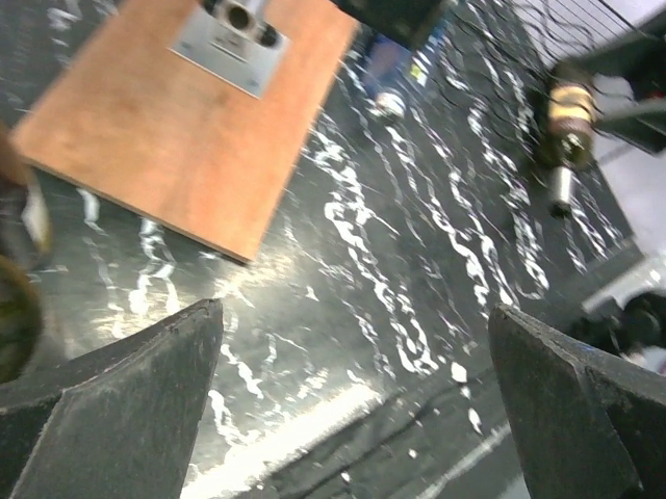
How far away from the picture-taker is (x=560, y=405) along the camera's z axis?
0.301ft

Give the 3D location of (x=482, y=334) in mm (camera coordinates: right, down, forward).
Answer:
(184, 104, 540)

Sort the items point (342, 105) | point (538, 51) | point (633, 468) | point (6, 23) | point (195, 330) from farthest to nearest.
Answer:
point (538, 51) → point (342, 105) → point (6, 23) → point (195, 330) → point (633, 468)

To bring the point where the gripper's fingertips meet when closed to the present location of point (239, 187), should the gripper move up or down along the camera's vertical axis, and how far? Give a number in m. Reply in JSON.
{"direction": "up", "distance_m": 0.080}

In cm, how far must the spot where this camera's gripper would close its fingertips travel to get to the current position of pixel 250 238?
30.5

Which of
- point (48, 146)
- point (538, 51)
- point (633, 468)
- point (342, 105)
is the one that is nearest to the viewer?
point (633, 468)

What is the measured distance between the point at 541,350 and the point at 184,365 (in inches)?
3.51

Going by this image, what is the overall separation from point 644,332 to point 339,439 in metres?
0.372

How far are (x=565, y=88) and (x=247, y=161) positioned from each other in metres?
0.504

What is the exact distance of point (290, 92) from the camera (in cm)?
51.2

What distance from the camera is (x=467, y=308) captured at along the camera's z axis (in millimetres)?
542

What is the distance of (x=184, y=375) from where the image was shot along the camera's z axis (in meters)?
0.119

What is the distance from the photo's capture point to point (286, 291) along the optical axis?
0.453 m

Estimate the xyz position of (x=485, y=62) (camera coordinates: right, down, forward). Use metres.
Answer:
(0.243, -0.297, 0.701)

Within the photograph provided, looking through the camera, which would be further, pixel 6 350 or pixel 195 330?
pixel 6 350

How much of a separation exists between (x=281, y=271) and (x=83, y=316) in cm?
17.5

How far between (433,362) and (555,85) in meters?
0.488

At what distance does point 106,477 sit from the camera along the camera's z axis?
84mm

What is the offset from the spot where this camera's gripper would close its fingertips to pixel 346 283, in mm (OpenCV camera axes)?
(8, 17, 334)

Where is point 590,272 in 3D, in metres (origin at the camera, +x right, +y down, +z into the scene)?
(0.397, 0.036, 0.665)

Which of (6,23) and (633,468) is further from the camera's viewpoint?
(6,23)

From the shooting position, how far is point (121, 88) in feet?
1.422

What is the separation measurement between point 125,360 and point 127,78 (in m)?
0.422

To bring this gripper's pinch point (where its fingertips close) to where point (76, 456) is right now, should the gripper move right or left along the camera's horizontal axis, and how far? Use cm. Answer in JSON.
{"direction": "left", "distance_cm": 4.9}

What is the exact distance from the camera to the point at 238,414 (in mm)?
401

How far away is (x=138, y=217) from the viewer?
1.370 feet

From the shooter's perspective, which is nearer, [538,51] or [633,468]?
[633,468]
